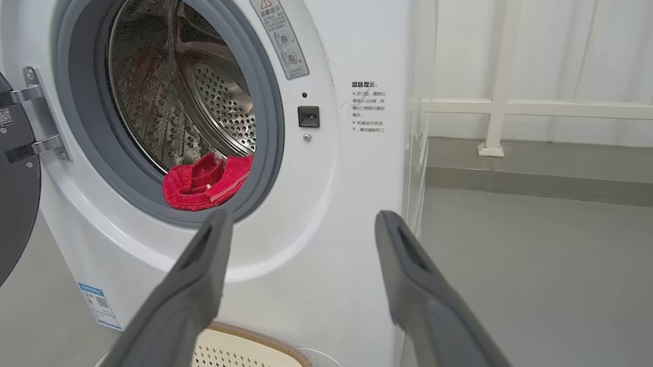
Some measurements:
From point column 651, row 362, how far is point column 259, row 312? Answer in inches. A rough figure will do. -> 25
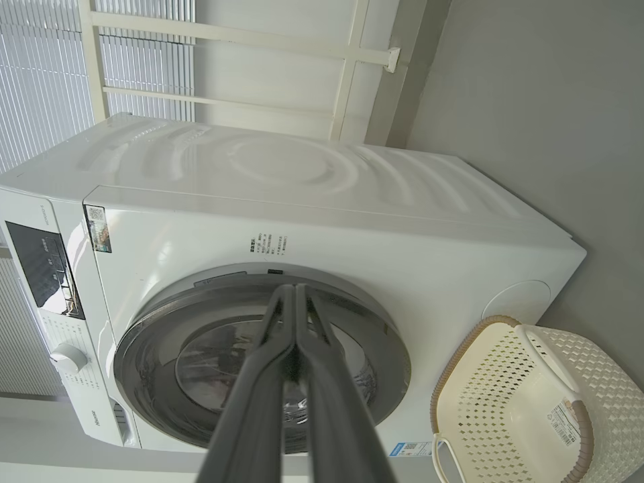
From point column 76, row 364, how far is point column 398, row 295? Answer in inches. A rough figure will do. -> 21
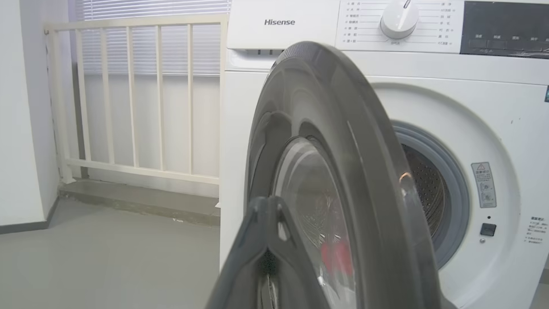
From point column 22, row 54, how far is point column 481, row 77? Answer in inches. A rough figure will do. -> 65
